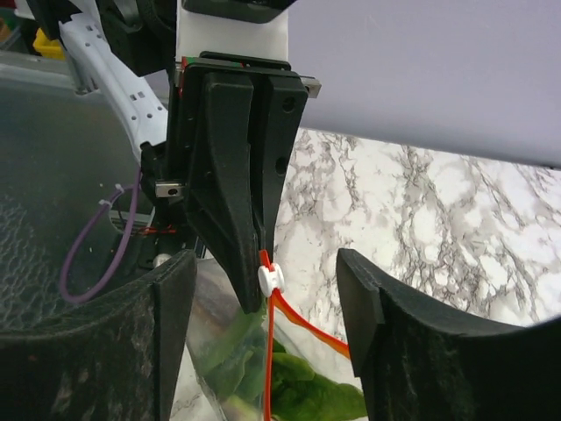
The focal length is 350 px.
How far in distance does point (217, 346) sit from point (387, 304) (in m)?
0.168

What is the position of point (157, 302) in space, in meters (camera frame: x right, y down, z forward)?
(-0.036, 0.026, 0.100)

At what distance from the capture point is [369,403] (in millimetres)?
101

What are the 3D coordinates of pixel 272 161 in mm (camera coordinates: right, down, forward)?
(-5, -27, 184)

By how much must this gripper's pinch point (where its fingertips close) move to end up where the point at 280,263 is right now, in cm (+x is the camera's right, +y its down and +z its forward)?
(0.5, 5.6, 35.4)

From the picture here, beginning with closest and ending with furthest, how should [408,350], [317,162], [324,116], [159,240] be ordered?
[408,350]
[159,240]
[317,162]
[324,116]

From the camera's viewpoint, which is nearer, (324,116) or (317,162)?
(317,162)

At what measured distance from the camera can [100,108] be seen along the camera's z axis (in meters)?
0.641

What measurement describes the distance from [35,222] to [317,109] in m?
0.520

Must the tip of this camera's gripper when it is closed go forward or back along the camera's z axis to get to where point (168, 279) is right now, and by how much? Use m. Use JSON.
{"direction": "back", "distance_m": 0.039}

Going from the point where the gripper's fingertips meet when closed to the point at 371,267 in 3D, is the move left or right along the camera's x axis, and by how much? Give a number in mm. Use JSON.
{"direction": "right", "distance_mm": 37}

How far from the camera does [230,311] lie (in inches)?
8.94

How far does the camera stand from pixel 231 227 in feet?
0.594

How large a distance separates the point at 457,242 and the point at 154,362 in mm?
573

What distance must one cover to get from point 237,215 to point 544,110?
0.721 m

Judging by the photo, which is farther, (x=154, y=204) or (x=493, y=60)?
(x=493, y=60)

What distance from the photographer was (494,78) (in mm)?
604

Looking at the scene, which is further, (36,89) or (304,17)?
(36,89)

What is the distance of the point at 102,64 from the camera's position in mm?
415

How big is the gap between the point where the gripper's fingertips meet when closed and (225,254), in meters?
0.057

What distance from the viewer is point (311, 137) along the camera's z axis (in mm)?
671

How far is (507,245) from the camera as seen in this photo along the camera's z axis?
1.899 feet

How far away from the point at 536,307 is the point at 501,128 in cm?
35.9

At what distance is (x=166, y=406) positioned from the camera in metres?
0.107

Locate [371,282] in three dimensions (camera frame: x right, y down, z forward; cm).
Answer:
(2.6, 2.1, 10.1)

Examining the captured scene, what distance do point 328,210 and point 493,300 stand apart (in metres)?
0.283

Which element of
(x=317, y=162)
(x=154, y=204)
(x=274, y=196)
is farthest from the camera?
(x=317, y=162)
